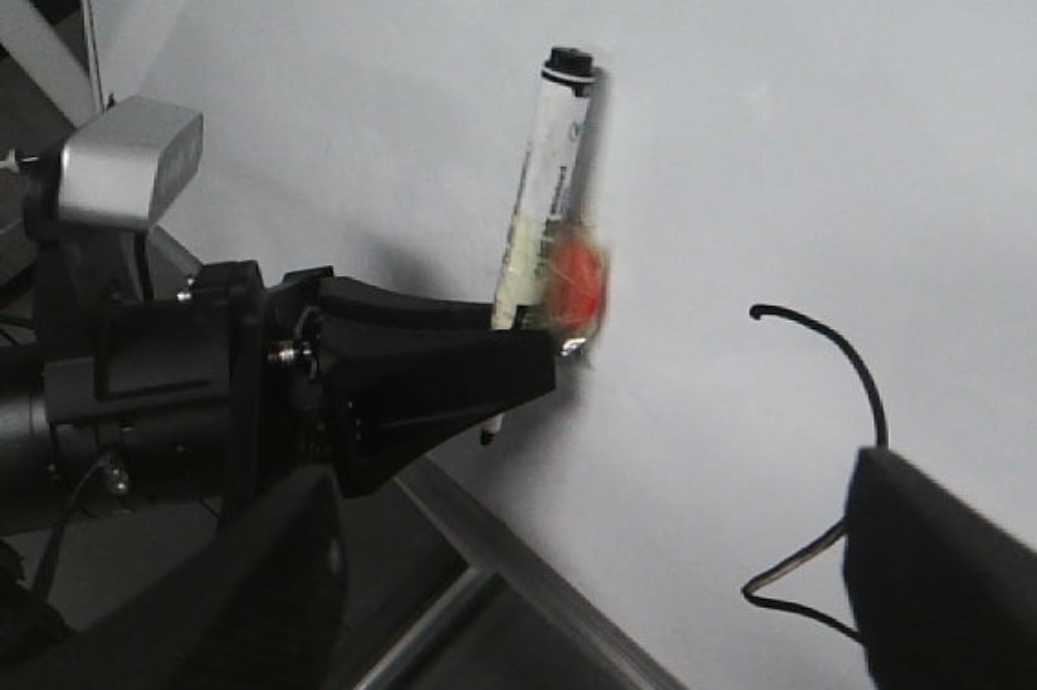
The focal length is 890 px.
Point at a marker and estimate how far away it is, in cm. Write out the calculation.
Location: (568, 74)
Edge pixels: (515, 327), (573, 49)
Apparent span = √((573 − 515)² + (327 − 49)²) = 284 px
Real span ≈ 8.9 cm
Depth = focal length × real span ÷ apparent span = 890 × 8.9 ÷ 284 = 27.9 cm
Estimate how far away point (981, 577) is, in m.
0.08
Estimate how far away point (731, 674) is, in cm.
28.0
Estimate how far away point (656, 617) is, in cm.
30.4
